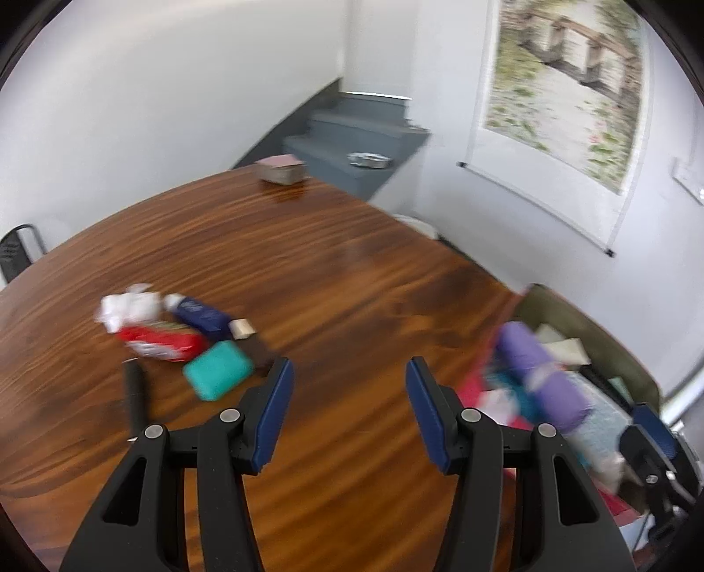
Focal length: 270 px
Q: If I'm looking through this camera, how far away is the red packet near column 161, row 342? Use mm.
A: 203
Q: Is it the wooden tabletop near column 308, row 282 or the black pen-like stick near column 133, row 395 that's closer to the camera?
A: black pen-like stick
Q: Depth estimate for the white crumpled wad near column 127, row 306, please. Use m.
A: 0.221
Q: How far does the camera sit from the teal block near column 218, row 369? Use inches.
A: 7.9
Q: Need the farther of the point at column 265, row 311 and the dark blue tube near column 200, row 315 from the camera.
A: point at column 265, row 311
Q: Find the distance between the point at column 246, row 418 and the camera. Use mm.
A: 74
